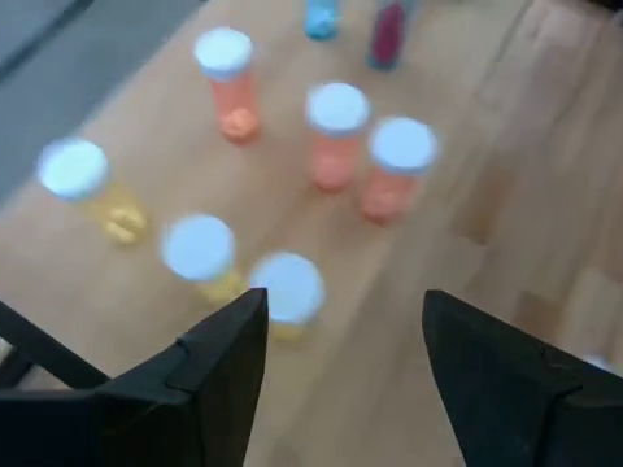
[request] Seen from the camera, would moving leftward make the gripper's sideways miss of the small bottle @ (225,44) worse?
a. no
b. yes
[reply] a
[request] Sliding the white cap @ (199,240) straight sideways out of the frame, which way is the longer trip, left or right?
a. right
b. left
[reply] a
